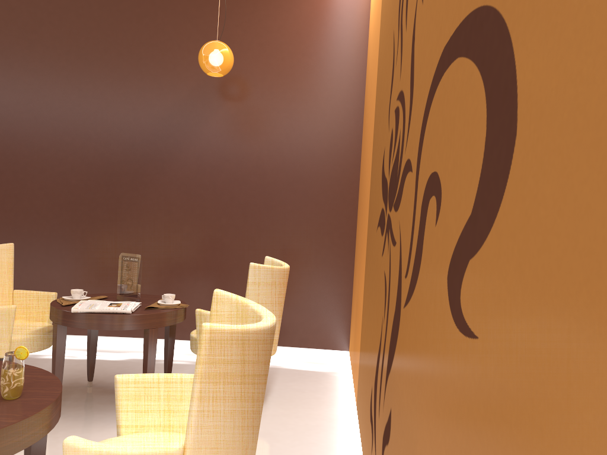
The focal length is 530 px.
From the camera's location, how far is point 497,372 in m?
0.71

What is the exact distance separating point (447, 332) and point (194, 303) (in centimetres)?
425

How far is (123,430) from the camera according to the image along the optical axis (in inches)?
78.2

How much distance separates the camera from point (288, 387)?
4124mm

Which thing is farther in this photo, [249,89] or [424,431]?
[249,89]

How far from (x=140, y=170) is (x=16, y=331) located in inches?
77.9

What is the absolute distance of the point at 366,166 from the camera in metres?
4.01

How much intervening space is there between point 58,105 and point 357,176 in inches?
113

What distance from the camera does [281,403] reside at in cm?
376

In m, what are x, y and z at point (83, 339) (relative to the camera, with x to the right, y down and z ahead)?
(-2.12, 1.08, 5.07)

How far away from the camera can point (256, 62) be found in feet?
16.4

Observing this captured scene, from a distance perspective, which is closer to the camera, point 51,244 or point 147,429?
point 147,429

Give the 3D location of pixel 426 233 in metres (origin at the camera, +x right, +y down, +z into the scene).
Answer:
(0.30, 0.02, 1.30)

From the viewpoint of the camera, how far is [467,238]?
0.90 metres

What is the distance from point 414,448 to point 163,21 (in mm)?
4732

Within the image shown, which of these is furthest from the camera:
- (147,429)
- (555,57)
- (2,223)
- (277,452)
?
(2,223)

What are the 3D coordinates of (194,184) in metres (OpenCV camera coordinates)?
(-1.04, -0.41, 5.01)

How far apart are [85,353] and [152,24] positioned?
123 inches

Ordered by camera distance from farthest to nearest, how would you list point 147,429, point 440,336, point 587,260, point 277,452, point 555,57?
1. point 277,452
2. point 147,429
3. point 440,336
4. point 555,57
5. point 587,260

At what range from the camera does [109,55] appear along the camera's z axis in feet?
16.2

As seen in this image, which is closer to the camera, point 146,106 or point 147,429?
point 147,429

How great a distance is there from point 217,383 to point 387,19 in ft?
7.40

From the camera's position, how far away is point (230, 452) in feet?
5.03
